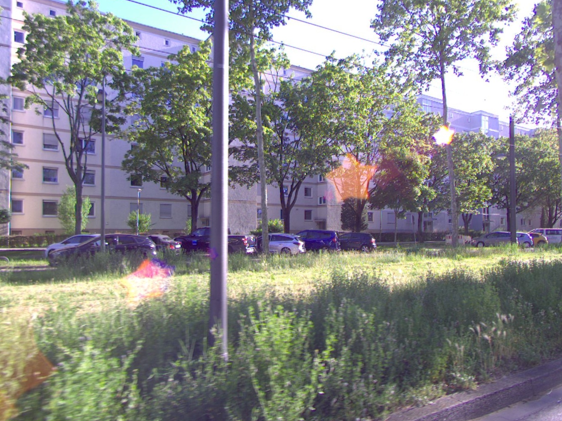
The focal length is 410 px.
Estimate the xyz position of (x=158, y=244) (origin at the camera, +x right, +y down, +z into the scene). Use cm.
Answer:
(-427, 113, 1407)

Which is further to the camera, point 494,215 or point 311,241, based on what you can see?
point 494,215

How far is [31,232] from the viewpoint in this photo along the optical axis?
96.4 ft

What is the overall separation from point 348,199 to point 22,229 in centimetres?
2942

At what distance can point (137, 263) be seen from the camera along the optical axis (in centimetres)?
1259

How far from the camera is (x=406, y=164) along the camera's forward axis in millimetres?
33068

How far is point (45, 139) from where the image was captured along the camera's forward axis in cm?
3476

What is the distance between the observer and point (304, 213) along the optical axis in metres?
49.9

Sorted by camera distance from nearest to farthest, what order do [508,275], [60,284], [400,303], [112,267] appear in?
1. [400,303]
2. [508,275]
3. [60,284]
4. [112,267]

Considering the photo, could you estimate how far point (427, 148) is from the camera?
40164 millimetres

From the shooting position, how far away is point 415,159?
32.8m

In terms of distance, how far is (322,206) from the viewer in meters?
49.9

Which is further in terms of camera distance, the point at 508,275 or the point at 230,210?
the point at 230,210

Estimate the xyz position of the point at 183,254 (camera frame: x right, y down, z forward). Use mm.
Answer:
(-3403, 1463, 14063)

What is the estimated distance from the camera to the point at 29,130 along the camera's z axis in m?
34.0

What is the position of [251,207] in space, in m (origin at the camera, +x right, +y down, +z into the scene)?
(-3.17, -0.32, 43.71)

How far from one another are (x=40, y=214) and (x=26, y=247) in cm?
952

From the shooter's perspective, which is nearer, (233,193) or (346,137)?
(346,137)

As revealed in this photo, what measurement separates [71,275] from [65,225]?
24892 millimetres

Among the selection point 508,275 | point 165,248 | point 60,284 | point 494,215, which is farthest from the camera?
point 494,215

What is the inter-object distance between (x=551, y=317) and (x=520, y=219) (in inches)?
3313

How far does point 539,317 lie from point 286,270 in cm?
792

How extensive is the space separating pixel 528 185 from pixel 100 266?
188 feet
